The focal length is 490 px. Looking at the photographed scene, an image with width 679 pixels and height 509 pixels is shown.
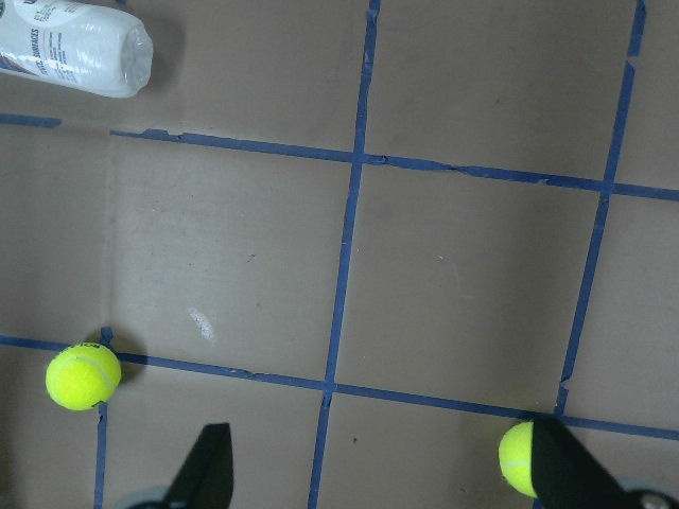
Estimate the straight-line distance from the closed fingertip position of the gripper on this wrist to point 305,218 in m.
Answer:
0.348

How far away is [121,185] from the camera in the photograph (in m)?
0.500

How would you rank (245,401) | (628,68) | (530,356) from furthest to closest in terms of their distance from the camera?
(245,401)
(530,356)
(628,68)

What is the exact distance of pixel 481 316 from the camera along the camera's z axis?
49.4 centimetres

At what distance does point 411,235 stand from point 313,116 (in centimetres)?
15.1

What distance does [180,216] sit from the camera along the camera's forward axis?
1.643 feet

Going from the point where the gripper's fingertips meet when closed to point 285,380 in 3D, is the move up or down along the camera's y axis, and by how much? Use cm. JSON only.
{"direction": "down", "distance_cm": 7.7}

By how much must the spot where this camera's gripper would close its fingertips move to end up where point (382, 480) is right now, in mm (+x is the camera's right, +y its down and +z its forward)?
(29, 190, 372)

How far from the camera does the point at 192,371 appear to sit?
52.8 centimetres

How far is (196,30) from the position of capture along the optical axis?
0.470 metres

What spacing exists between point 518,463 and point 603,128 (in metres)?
0.322

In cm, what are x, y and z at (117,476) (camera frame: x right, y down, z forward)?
(-26.1, 25.8, 55.7)

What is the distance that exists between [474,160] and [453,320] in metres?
0.160

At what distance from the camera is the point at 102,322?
0.526m

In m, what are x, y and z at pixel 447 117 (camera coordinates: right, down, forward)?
(0.096, -0.127, 0.465)

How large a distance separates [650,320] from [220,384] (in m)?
0.445

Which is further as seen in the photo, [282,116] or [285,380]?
[285,380]

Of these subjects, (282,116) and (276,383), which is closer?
(282,116)

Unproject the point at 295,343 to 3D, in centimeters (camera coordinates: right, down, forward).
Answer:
(-5.3, 9.6, 51.4)

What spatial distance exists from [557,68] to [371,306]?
0.938ft

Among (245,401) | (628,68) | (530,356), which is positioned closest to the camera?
(628,68)

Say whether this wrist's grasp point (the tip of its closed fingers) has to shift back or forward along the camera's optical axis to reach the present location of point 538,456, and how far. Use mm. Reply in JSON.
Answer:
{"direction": "back", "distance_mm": 19}

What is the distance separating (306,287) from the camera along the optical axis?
1.650 feet

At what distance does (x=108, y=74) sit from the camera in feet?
1.383

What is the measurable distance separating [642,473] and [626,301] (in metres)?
0.187

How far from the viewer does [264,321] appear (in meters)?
0.513

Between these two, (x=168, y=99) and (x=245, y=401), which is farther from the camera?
(x=245, y=401)
